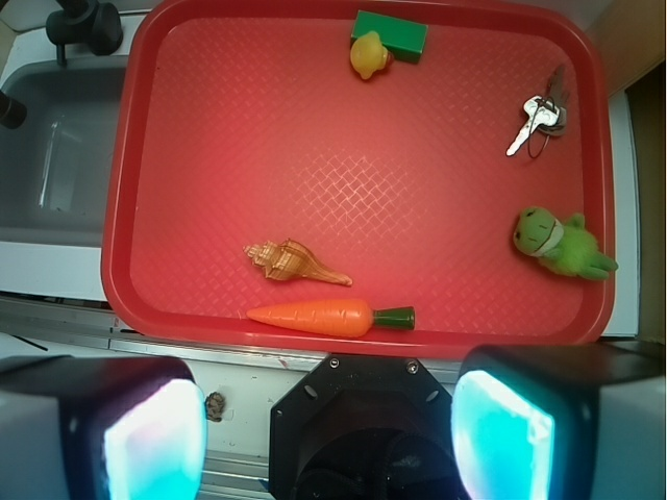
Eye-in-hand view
At which pixel can you see the tan seashell, and how far away, in inches? Not visible? Then just say None. -> <293, 264>, 10.4 inches
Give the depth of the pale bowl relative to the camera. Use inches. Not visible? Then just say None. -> None
Depth estimate for pixel <176, 55>, please. Use inches. -> 11.9
Depth to pixel <169, 207>, please. Use inches. -> 11.4
Locate a green plush toy with one point. Not visible? Then just say None. -> <558, 245>
